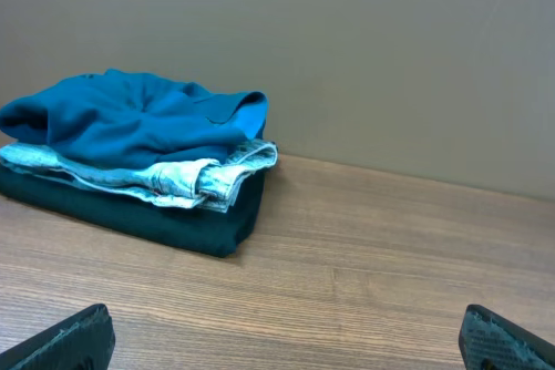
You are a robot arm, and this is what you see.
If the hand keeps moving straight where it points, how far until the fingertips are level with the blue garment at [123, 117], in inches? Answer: approximately 12.5 inches
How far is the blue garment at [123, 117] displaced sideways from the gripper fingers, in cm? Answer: left: 18.2 centimeters
